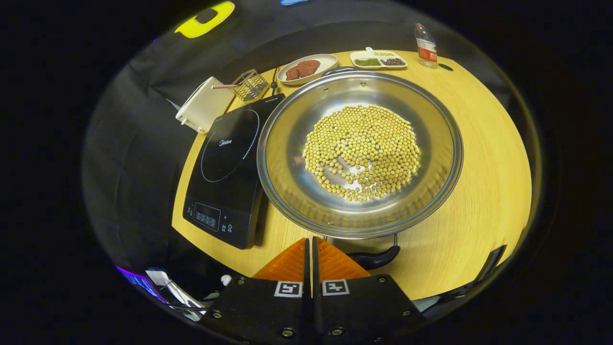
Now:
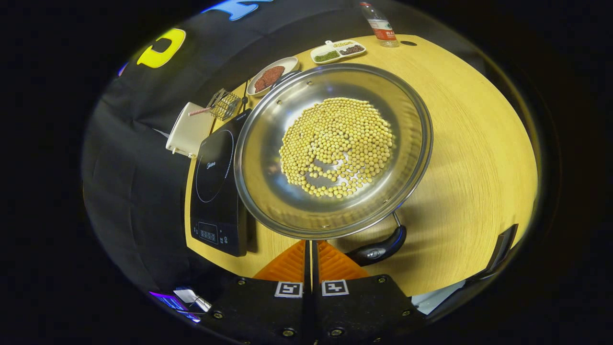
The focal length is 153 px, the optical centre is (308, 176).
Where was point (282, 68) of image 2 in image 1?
[318, 63]
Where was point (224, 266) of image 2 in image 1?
[212, 254]
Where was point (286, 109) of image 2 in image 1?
[326, 101]
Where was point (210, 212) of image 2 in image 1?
[214, 194]
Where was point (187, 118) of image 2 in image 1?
[208, 90]
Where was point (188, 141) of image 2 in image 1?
[202, 115]
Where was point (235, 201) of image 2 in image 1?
[252, 186]
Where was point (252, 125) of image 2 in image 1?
[290, 109]
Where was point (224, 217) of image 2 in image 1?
[232, 202]
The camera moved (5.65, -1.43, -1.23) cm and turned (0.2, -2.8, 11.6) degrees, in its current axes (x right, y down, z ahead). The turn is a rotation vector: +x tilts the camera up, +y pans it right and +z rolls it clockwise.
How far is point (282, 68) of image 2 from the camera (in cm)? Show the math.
In image 1: (318, 63)
Lens distortion: too large to triangulate
Depth by eye ≈ 39.2 cm
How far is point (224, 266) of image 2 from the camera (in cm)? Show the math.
In image 1: (212, 254)
Lens distortion: too large to triangulate
Depth by eye ≈ 29.0 cm
